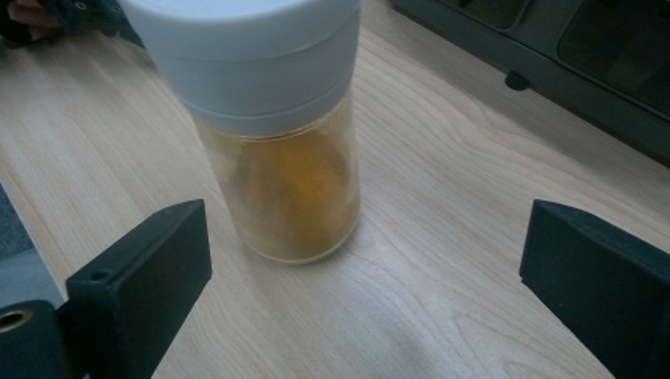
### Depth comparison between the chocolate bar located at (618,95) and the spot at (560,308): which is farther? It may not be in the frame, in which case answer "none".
none

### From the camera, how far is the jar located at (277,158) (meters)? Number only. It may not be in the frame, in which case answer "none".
0.121

